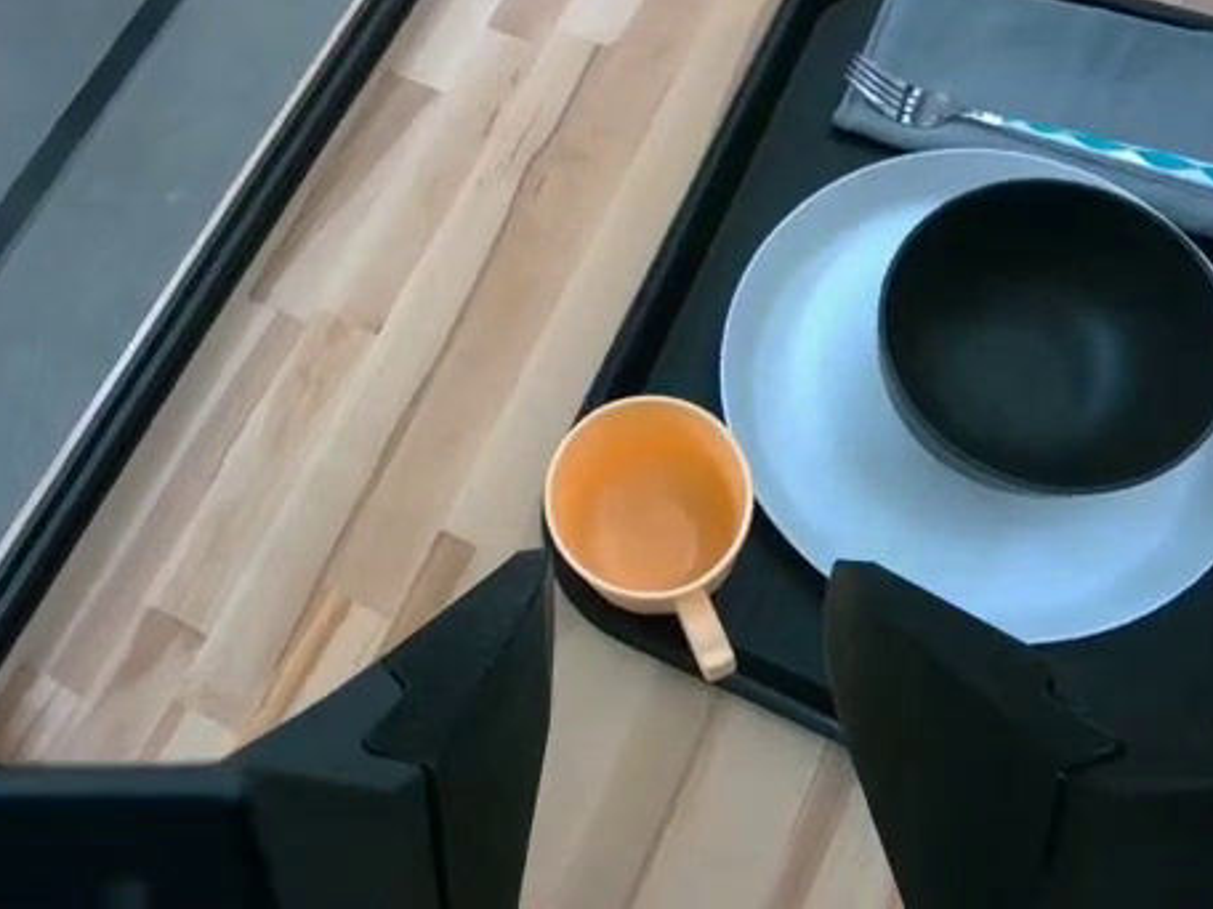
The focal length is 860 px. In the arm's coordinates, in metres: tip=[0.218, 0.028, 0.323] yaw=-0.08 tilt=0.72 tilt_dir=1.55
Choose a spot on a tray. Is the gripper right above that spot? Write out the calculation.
Tray: pixel (1203, 671)
Spot straight below the gripper: (670, 722)
Error right in the image ≈ 0.250 m
Error up in the image ≈ 0.020 m
Image right, in the arm's axes = (cos(yaw), sin(yaw)) = (cos(-0.08), sin(-0.08)) = (0.997, -0.080)
Image up, in the arm's axes = (-sin(yaw), cos(yaw)) = (0.080, 0.997)
Move = error right * image right + error up * image up = 0.250 * (0.997, -0.080) + 0.020 * (0.080, 0.997) = (0.251, 0.000) m
Goal = tip + move = (0.218, 0.028) + (0.251, 0.000) = (0.469, 0.028) m
Length of the move = sqrt(0.251^2 + 0.000^2) = 0.251 m
Lined up (within 0.02 m)? 0.251 >= 0.02, so no
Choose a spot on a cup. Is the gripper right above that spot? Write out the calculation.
Cup: pixel (647, 479)
Spot straight below the gripper: (670, 722)
Error right in the image ≈ -0.008 m
Error up in the image ≈ 0.112 m
Image right, in the arm's axes = (cos(yaw), sin(yaw)) = (cos(-0.08), sin(-0.08)) = (0.997, -0.080)
Image up, in the arm's axes = (-sin(yaw), cos(yaw)) = (0.080, 0.997)
Move = error right * image right + error up * image up = -0.008 * (0.997, -0.080) + 0.112 * (0.080, 0.997) = (0.001, 0.112) m
Goal = tip + move = (0.218, 0.028) + (0.001, 0.112) = (0.219, 0.140) m
Length of the move = sqrt(0.001^2 + 0.112^2) = 0.112 m
Lined up (within 0.02 m)? 0.112 >= 0.02, so no
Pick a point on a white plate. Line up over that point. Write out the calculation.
White plate: pixel (1062, 567)
Spot straight below the gripper: (670, 722)
Error right in the image ≈ 0.193 m
Error up in the image ≈ 0.070 m
Image right, in the arm's axes = (cos(yaw), sin(yaw)) = (cos(-0.08), sin(-0.08)) = (0.997, -0.080)
Image up, in the arm's axes = (-sin(yaw), cos(yaw)) = (0.080, 0.997)
Move = error right * image right + error up * image up = 0.193 * (0.997, -0.080) + 0.070 * (0.080, 0.997) = (0.198, 0.054) m
Goal = tip + move = (0.218, 0.028) + (0.198, 0.054) = (0.416, 0.082) m
Length of the move = sqrt(0.198^2 + 0.054^2) = 0.205 m
Lined up to begin with (within 0.02 m)? 0.205 >= 0.02, so no
